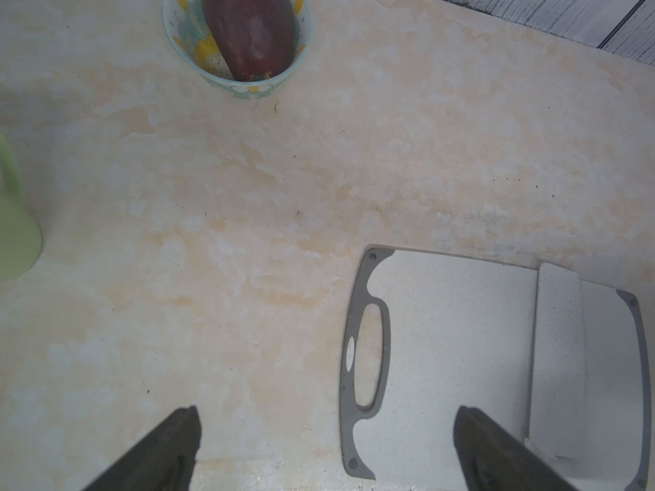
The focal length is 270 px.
Q: lateral delta fingertips to the dark red vegetable
a. right by 5.0 cm
b. left by 5.0 cm
A: b
Q: Which gripper-frame move puts the fingers right at the small bowl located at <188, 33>?
a. left by 11.2 cm, up by 14.1 cm, forward by 23.4 cm
b. right by 11.2 cm, down by 14.1 cm, forward by 23.4 cm
c. left by 11.2 cm, down by 14.1 cm, forward by 23.4 cm
d. right by 11.2 cm, up by 14.1 cm, forward by 23.4 cm
A: a
Q: Tell me whether the hand should shift up or down, as the wrist camera sees it, to point at the dark red vegetable.
a. up
b. down
A: a
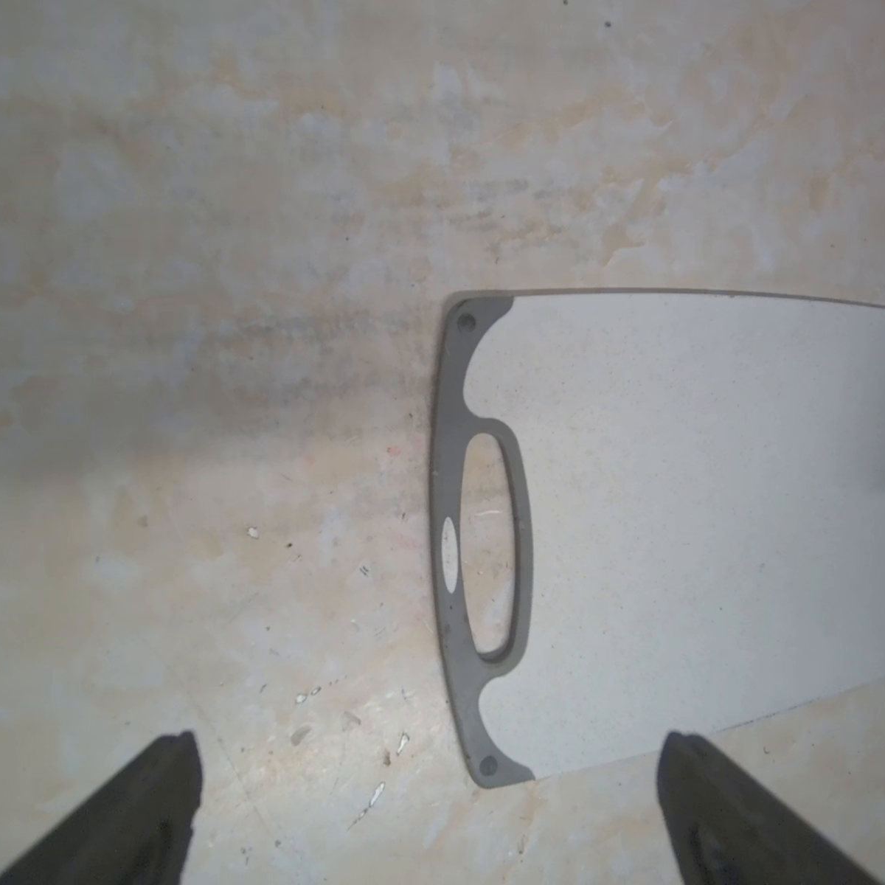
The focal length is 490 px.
Q: lateral delta fingertips to the handle located at <473, 668>
a. right by 2.7 cm
b. left by 2.7 cm
A: a
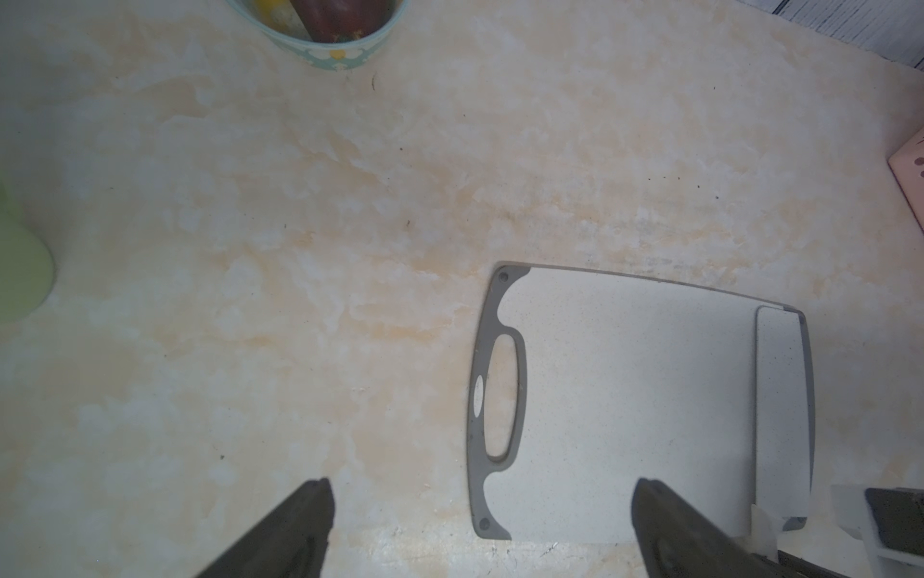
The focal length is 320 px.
Q: lateral delta fingertips to the small bowl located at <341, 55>
a. left by 8.1 cm
b. right by 8.1 cm
A: a
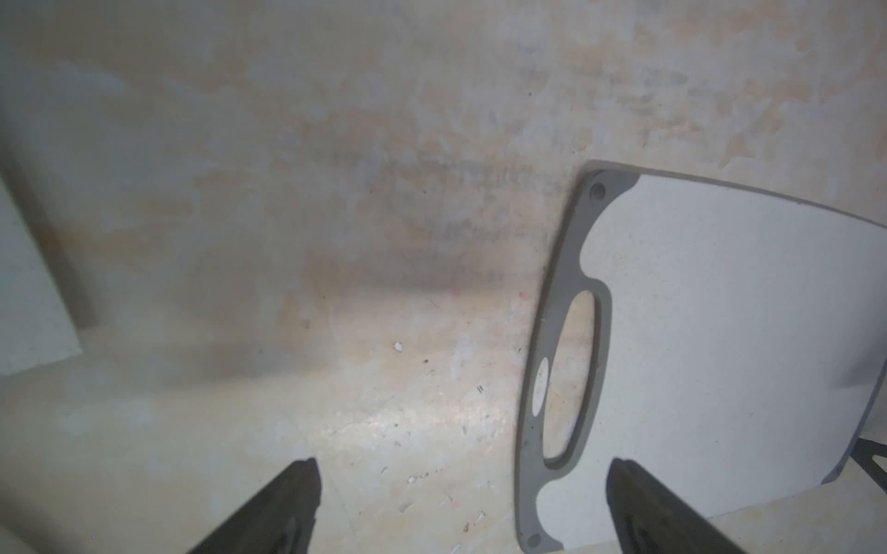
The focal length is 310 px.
Q: lateral delta fingertips to the board located at <734, 280>
a. left by 17.0 cm
b. right by 17.0 cm
A: b
